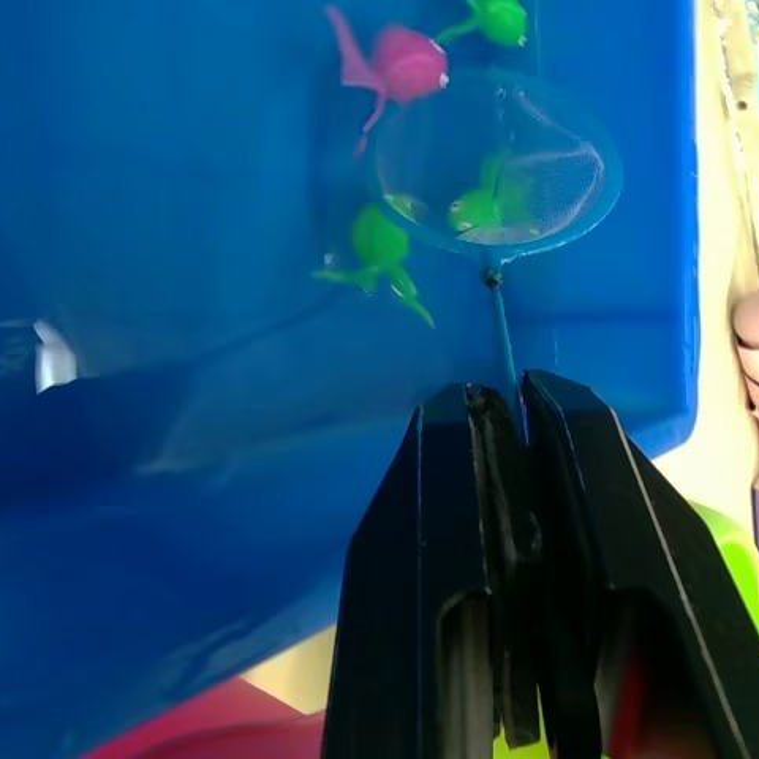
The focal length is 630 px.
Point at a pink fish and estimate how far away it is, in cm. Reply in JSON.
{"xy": [407, 70], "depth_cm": 16.3}
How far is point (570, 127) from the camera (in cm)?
18.2
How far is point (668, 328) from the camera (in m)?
0.20
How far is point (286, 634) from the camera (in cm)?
8.8
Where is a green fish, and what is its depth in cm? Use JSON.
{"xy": [378, 237], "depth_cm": 16.9}
